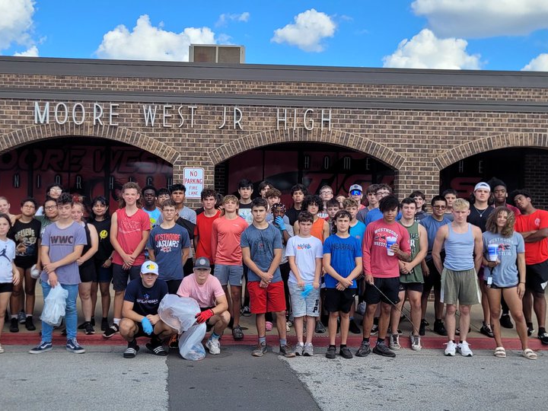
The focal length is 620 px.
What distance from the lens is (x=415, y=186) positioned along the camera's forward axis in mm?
10885

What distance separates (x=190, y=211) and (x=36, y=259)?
2084mm

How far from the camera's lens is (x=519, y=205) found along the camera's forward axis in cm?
830

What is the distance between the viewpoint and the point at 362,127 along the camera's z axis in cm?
1082

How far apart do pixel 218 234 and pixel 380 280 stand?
1.98m

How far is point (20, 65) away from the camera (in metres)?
10.4

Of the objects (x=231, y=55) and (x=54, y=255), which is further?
(x=231, y=55)

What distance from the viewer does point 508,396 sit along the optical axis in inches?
224

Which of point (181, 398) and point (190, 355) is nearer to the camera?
point (181, 398)

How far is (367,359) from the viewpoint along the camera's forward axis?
22.9 ft

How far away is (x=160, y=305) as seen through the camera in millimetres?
6653

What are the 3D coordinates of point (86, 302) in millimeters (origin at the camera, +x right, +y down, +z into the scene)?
(-2315, 1197, 7628)

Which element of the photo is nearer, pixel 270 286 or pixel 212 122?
pixel 270 286

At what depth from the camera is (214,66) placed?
1059cm

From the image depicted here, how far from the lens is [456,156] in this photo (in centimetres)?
1090

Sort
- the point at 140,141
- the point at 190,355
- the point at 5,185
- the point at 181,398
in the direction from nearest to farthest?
the point at 181,398 → the point at 190,355 → the point at 140,141 → the point at 5,185

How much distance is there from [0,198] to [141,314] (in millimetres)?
2660

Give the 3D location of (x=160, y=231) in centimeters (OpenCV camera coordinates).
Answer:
(-131, 30, 714)

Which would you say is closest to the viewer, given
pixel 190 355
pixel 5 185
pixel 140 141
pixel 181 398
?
pixel 181 398

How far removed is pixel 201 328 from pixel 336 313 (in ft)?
5.08

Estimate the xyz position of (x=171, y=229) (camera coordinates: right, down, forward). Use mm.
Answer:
(-1182, 277, 7162)

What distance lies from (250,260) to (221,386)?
64.9 inches

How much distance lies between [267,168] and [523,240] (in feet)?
22.5
